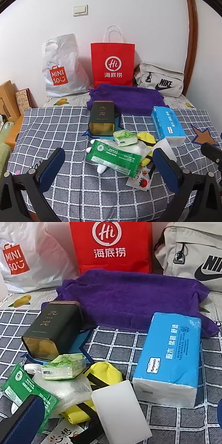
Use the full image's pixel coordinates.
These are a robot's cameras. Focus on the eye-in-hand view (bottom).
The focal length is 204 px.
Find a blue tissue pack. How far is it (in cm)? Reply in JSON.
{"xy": [168, 360], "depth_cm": 27.8}
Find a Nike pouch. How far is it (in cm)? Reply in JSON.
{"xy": [218, 260], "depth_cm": 48.4}
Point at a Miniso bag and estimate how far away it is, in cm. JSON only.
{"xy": [21, 246], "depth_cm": 47.1}
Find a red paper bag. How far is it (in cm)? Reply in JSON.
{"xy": [110, 232], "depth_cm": 51.3}
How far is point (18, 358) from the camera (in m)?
0.381
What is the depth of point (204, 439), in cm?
22.9
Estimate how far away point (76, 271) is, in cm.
63.5
